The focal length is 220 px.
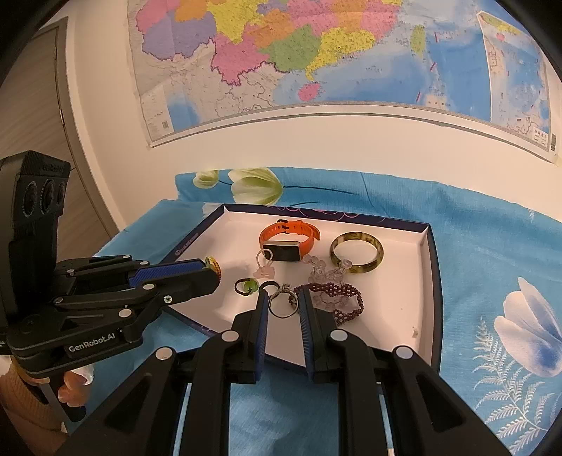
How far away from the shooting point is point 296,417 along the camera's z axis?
0.388 ft

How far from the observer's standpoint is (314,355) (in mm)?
72

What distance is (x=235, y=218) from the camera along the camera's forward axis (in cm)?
33.2

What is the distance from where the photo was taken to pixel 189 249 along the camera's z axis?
27.7 centimetres

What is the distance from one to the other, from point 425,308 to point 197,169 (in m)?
0.530

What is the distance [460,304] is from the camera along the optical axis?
0.501 feet

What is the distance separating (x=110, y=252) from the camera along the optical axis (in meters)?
0.340

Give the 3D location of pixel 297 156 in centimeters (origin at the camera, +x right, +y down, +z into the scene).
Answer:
(2.7, -14.8, 35.0)

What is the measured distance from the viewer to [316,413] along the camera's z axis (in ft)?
0.389

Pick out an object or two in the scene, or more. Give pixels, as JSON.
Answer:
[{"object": "thin silver ring", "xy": [282, 303]}, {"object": "wooden door", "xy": [42, 105]}, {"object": "amber bangle", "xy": [356, 252]}, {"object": "small green bead ring", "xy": [247, 286]}, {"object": "maroon beaded bracelet", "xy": [333, 298]}, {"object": "clear crystal bracelet", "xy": [326, 268]}]

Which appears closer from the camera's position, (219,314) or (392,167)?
(219,314)

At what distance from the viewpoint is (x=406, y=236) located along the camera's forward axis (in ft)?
0.753

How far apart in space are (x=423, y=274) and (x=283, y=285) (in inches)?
6.04

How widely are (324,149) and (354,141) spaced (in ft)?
0.173

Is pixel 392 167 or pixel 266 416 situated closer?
pixel 266 416

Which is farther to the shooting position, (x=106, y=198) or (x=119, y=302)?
(x=106, y=198)

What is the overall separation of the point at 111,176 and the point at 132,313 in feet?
3.793

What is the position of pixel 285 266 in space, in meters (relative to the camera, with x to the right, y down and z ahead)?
(0.004, 0.027, 0.242)
